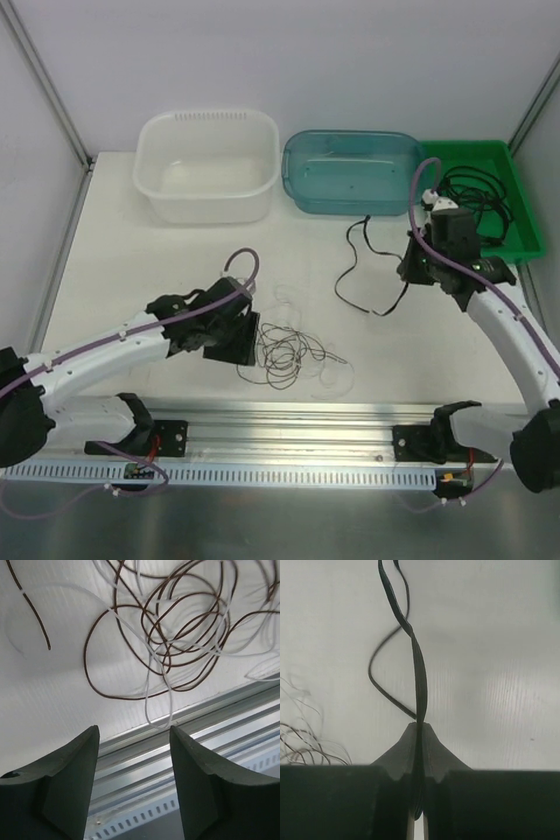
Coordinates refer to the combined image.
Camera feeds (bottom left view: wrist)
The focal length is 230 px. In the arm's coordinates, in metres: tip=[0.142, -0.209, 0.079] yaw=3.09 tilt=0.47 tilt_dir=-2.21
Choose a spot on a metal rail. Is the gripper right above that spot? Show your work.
Metal rail: at (228, 717)
Going straight down, the gripper lands at: (113, 685)
Error right in the image ~ 0.138 m
Error up in the image ~ -0.060 m
Image right, in the arm's axes = (cos(yaw), sin(yaw)) = (cos(3.09), sin(3.09)) = (-0.999, 0.052)
Image up, in the arm's axes = (-sin(yaw), cos(yaw)) = (-0.052, -0.999)
Move = error right * image right + error up * image up = 0.138 * (-0.999, 0.052) + (-0.060) * (-0.052, -0.999) = (-0.135, 0.067) m
Target = tip + move = (0.142, -0.209) + (-0.135, 0.067) = (0.007, -0.142) m
Distance to move = sqrt((-0.135)**2 + 0.067**2) = 0.151 m
Lined up (within 0.02 m)? 0.151 >= 0.02, so no
